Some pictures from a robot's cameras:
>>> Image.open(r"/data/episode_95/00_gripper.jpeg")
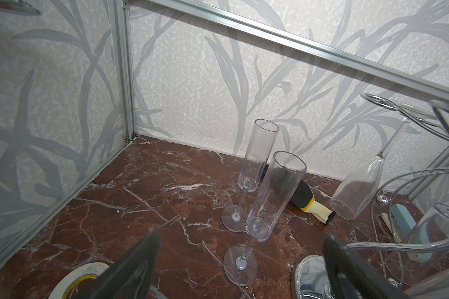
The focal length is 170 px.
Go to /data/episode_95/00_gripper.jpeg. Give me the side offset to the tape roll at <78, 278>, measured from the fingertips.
Left 0.247 m.
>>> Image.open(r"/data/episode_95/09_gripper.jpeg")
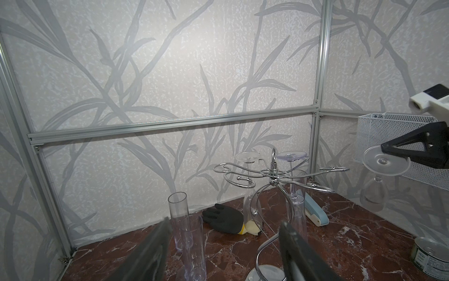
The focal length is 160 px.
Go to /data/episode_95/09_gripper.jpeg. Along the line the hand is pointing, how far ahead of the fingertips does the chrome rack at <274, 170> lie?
0.189 m.
